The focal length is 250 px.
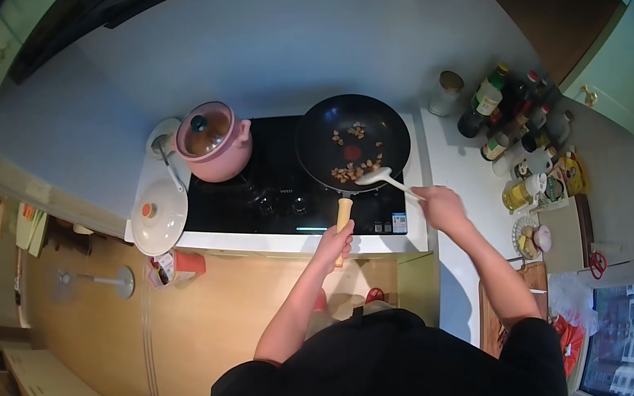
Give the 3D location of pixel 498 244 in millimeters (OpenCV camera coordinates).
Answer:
(569, 138, 636)

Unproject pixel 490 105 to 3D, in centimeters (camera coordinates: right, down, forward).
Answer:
(50.2, -27.9, 57.6)

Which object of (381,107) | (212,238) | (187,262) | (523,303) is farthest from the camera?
(187,262)

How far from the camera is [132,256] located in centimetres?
149.9

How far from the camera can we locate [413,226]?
743 mm

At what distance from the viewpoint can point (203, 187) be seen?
841mm

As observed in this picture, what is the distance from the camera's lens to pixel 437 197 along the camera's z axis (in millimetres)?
427

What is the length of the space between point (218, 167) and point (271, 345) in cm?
50.0

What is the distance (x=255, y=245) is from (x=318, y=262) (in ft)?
1.15

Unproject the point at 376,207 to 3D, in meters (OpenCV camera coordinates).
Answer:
(0.197, 0.032, 0.830)

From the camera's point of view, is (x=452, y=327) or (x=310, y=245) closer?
(x=452, y=327)

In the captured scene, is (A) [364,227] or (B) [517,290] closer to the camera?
(B) [517,290]

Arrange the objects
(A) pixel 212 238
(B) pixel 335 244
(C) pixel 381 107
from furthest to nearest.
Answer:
(A) pixel 212 238 > (C) pixel 381 107 > (B) pixel 335 244

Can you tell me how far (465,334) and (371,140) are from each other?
25.93 inches

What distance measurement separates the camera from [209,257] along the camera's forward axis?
1534 mm

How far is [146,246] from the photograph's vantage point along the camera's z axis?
80.3 centimetres

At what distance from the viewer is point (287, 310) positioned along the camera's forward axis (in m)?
0.46

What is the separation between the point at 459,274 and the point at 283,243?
54.5 centimetres

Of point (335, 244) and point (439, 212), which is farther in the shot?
point (335, 244)

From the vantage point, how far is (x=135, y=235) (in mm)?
810

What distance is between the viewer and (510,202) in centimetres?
65.9

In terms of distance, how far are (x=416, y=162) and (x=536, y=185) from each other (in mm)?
424

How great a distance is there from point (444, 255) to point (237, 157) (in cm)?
65.9
